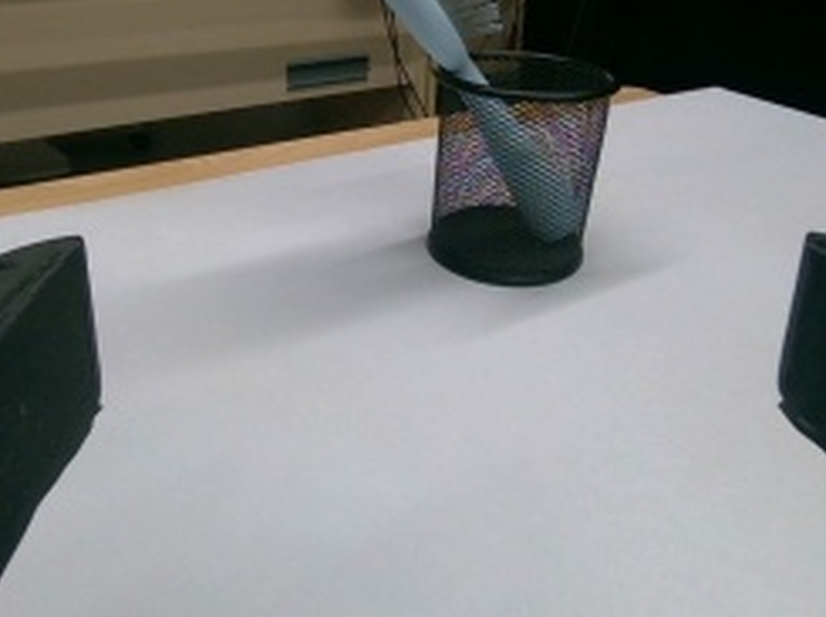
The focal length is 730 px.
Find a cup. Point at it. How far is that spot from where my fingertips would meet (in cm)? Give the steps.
Where the fingertips would meet: pixel (425, 260), depth ≈ 11.2 cm
Cup: pixel (524, 123), depth ≈ 32.4 cm
Ahead = object depth - fingertip depth = 32.4 - 11.2 = 21.2 cm
Right of the fingertips ≈ 6.4 cm
Down from the fingertips ≈ -4.9 cm
Distance = sqrt(ahead^2 + right^2 + down^2) = sqrt(21.2^2 + 6.4^2 + (-4.9)^2) = 22.7 cm
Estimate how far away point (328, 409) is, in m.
0.27
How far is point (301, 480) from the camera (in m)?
0.24
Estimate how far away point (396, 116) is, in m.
1.88
